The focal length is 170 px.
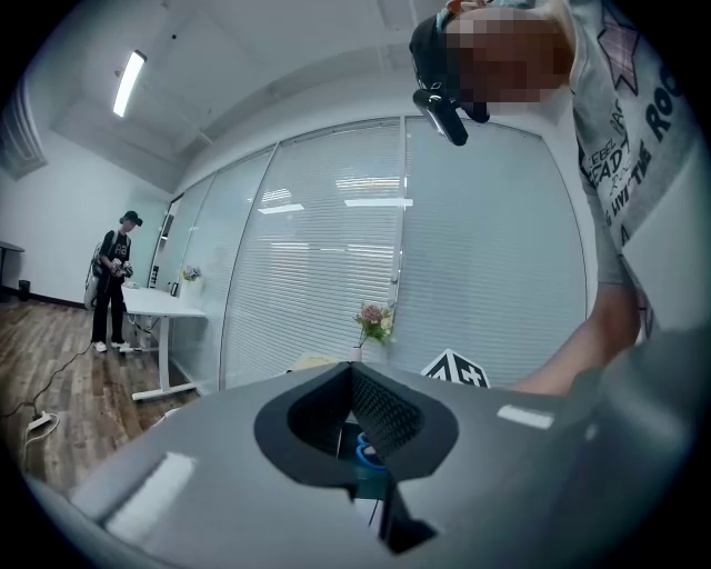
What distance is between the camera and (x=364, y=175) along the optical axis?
901mm

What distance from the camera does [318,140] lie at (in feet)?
3.612

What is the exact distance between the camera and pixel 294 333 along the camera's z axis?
84.4 cm

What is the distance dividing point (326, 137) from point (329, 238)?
0.949 metres

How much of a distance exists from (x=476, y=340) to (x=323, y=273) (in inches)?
30.80

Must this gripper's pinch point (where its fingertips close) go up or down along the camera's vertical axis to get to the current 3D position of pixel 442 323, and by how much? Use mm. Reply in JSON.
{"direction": "down", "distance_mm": 127}

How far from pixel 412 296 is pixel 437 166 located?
76.0cm

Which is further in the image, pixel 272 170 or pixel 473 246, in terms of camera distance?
pixel 272 170

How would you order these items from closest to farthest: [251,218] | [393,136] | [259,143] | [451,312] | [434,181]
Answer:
[451,312] < [434,181] < [393,136] < [251,218] < [259,143]

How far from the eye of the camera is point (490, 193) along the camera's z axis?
0.683 metres

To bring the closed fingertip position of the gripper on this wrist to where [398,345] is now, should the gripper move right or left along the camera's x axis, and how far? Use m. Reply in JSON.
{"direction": "right", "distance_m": 0.187}

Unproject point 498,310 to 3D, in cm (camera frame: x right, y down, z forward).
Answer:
(63.8, 12.5, 60.1)

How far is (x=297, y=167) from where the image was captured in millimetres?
1091

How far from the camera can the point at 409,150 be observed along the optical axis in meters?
0.853

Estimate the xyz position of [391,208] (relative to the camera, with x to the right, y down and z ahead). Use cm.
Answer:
(19.5, -38.2, 81.3)

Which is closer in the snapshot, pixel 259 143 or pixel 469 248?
pixel 469 248

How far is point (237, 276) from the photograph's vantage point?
1.056 m

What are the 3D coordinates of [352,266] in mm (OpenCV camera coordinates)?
(-5, -79, 816)

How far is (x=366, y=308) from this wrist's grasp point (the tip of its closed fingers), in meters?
0.514

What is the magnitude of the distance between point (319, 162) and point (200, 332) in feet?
5.496

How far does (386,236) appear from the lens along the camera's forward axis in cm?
79.5

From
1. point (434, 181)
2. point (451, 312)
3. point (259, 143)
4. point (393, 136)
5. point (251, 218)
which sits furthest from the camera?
point (259, 143)

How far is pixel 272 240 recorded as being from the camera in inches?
39.58

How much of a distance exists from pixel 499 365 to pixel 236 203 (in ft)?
6.932

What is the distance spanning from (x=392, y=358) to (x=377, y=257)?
470mm

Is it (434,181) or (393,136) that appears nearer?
(434,181)

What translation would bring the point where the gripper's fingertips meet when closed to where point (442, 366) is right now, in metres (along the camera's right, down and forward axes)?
(0.100, 0.048, 0.067)
